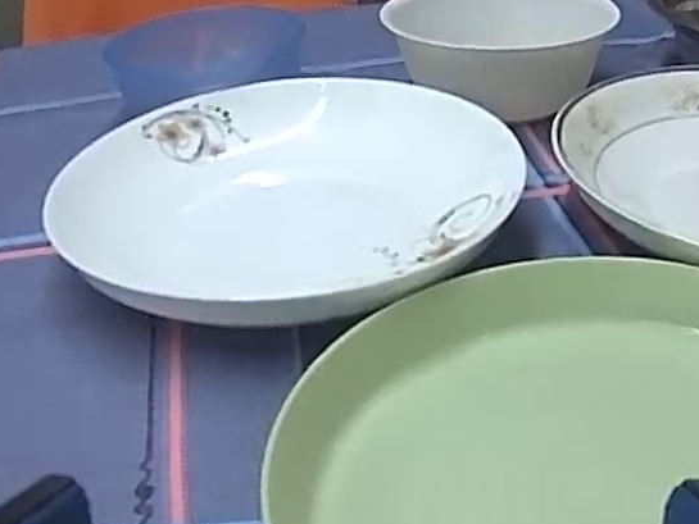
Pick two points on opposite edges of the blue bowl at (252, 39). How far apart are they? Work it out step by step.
True size ≈ 9.4 cm
Opposite edges: (113, 75), (304, 27)
Size in pixels = √((304 - 113)² + (75 - 27)²) = 197 px
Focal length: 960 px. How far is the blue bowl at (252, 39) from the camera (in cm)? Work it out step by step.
Depth = focal length × true size / size in pixels = 960 × 9.4 / 197 = 45.8 cm
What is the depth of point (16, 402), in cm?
28.3
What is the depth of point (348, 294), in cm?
27.7
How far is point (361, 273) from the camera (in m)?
0.333
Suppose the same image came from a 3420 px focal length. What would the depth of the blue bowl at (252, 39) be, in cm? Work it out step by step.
Depth = focal length × true size / size in pixels = 3420 × 9.4 / 197 = 163.2 cm
